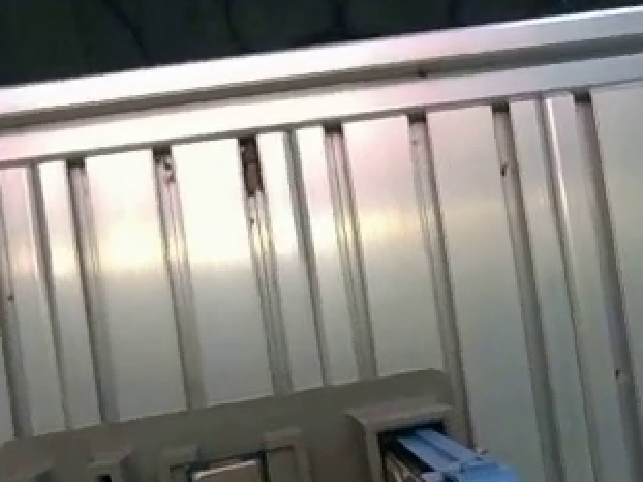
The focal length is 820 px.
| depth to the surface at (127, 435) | 35.7 centimetres |
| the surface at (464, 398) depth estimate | 37.9 centimetres |
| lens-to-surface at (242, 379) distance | 37.1 centimetres |
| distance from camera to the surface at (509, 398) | 37.8 centimetres |
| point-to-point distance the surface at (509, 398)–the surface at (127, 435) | 17.6 centimetres |
